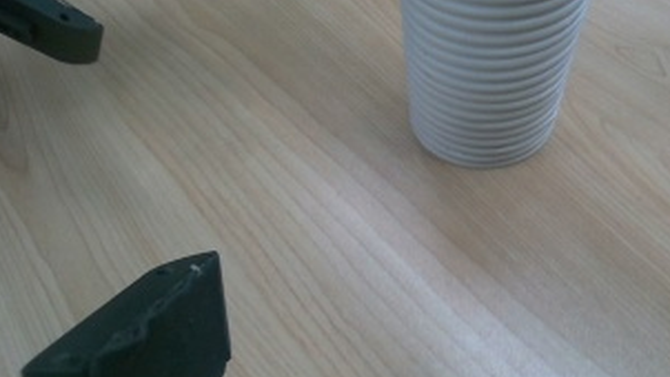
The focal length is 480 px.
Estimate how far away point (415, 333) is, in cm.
18.8
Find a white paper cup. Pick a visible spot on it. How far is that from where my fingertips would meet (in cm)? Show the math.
Where the fingertips would meet: at (447, 269), depth ≈ 11.2 cm
White paper cup: at (491, 25), depth ≈ 16.1 cm
Forward = object depth - fingertip depth = 16.1 - 11.2 = 4.9 cm
Right of the fingertips ≈ 1.9 cm
Down from the fingertips ≈ -7.9 cm
Total distance = √(forward² + right² + down²) = √(4.9² + 1.9² + (-7.9)²) = 9.5 cm
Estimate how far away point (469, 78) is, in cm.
18.2
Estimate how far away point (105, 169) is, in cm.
24.3
